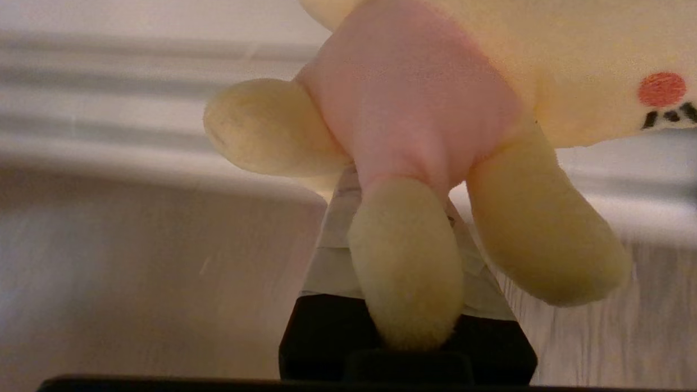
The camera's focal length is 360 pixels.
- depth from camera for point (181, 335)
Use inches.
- 16.2 inches
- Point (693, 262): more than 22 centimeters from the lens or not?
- yes
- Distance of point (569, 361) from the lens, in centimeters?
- 33.5 centimeters
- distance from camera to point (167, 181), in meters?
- 0.374 meters
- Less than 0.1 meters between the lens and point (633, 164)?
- no
